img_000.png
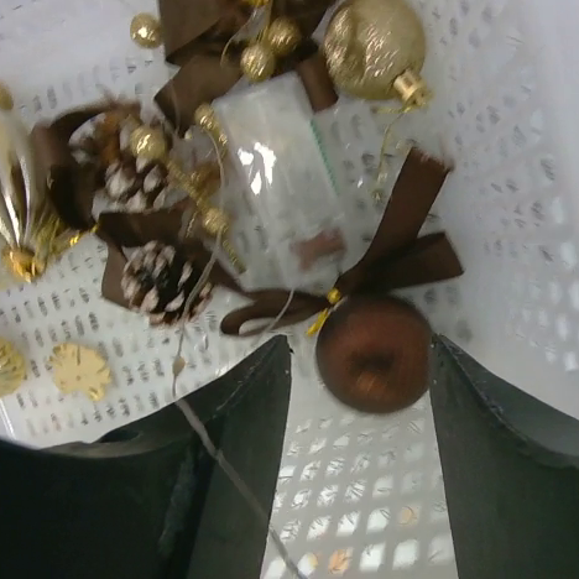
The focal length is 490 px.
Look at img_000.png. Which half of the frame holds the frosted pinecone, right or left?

left

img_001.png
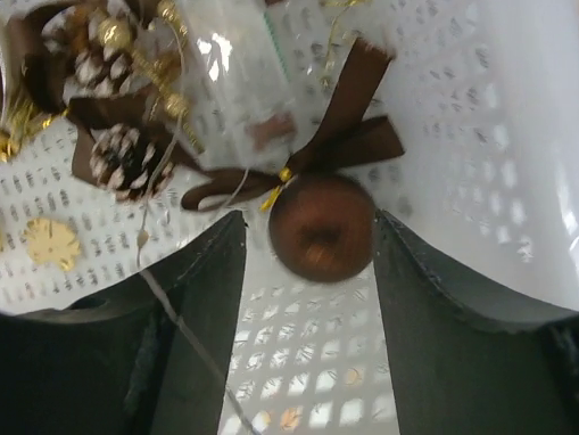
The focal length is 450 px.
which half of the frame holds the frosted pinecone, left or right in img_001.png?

left

